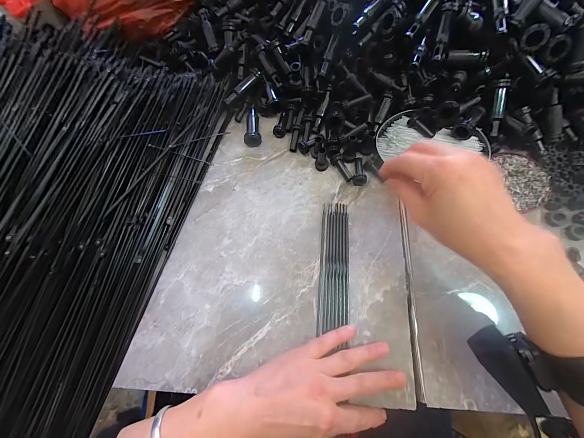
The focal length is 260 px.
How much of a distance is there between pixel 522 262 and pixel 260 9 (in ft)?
1.448

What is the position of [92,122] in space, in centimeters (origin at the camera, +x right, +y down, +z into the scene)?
(-23.9, -11.5, 30.8)

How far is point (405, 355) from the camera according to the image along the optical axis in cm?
28.0

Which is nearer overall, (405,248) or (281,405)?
(281,405)

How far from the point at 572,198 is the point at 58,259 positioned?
602 millimetres

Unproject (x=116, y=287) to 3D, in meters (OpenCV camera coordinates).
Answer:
(-0.206, 0.081, 0.301)

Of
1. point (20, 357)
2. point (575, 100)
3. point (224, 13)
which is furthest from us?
point (224, 13)

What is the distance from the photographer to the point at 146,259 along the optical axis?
1.027 ft

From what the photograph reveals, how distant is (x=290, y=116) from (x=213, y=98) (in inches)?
4.48

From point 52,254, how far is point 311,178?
1.024ft

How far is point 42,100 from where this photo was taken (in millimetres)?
300

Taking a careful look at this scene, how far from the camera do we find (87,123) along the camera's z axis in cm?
30.6

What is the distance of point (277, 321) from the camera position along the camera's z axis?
0.297m

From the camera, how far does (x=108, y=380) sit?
0.282 meters

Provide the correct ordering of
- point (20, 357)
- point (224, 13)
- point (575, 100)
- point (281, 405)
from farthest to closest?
point (224, 13)
point (575, 100)
point (20, 357)
point (281, 405)

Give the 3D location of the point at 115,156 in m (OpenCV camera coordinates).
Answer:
(-0.217, -0.078, 0.317)

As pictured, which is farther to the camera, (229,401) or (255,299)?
(255,299)

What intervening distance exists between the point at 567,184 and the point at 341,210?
0.905 feet

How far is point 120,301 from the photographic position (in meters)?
0.300

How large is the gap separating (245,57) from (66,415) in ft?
1.593

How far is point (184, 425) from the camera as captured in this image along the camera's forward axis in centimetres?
22.3

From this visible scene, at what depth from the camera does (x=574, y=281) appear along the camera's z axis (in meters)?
0.190

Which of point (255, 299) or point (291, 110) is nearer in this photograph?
point (255, 299)
